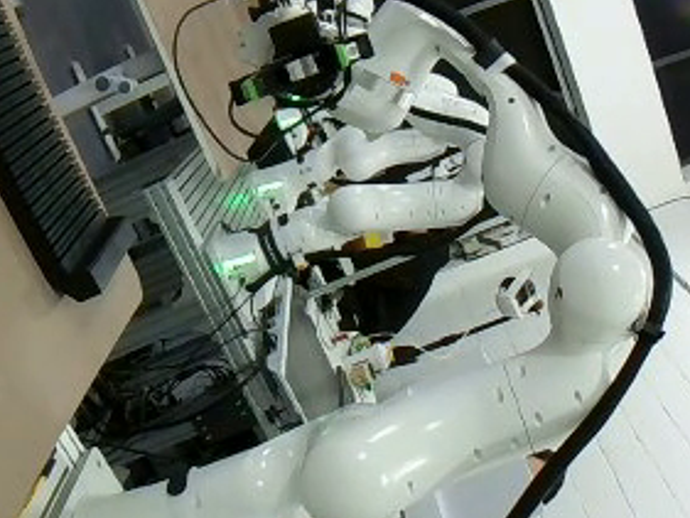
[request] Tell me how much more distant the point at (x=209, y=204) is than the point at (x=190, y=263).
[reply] around 0.3 m
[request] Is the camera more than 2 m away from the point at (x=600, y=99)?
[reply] yes
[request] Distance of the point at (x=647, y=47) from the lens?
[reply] around 4.7 m
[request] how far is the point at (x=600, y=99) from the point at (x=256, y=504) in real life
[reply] around 4.3 m
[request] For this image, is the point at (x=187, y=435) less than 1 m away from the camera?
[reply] no
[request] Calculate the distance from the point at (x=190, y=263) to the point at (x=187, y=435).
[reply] around 0.6 m
